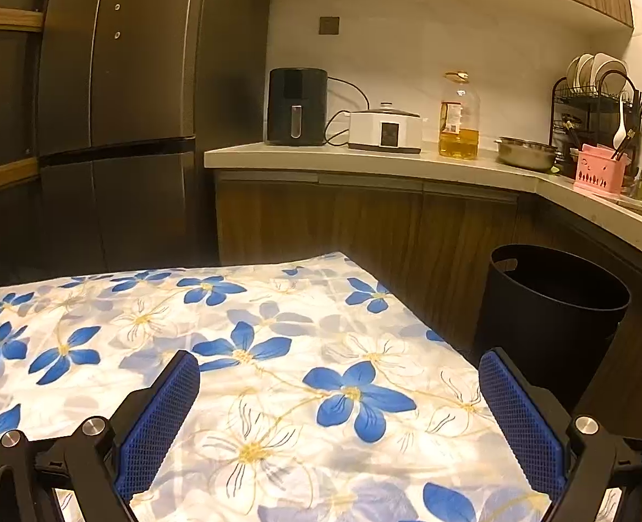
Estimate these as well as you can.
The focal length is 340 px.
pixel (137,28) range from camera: 0.69 m
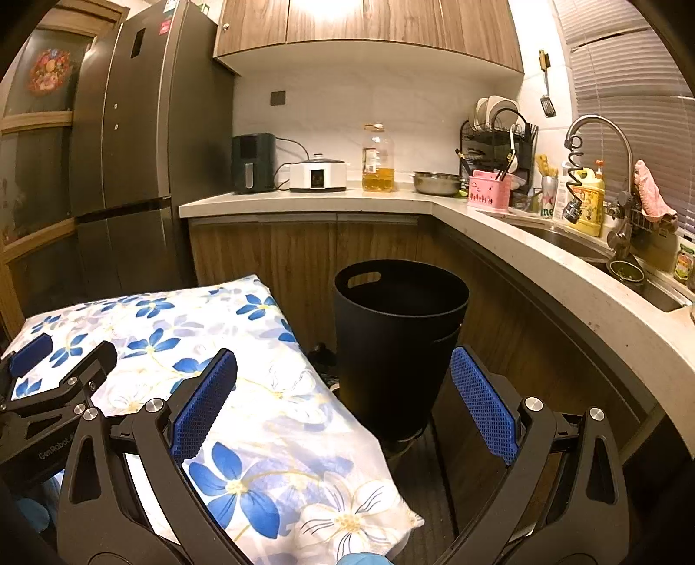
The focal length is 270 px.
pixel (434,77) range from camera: 1.13 m
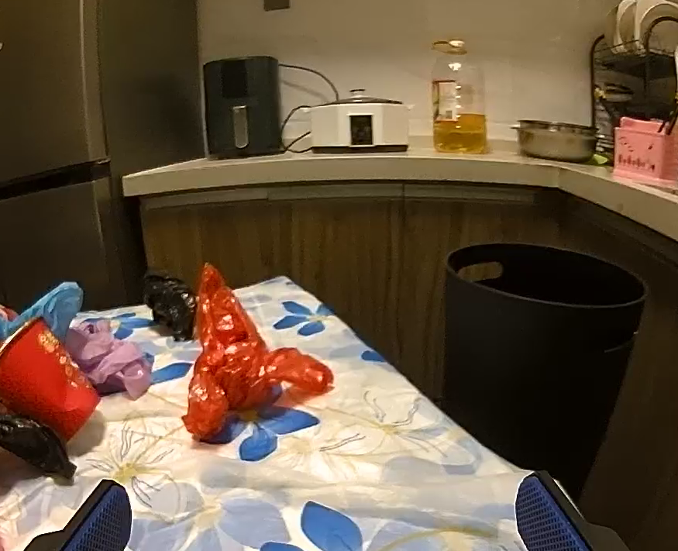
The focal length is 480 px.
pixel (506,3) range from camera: 1.31 m
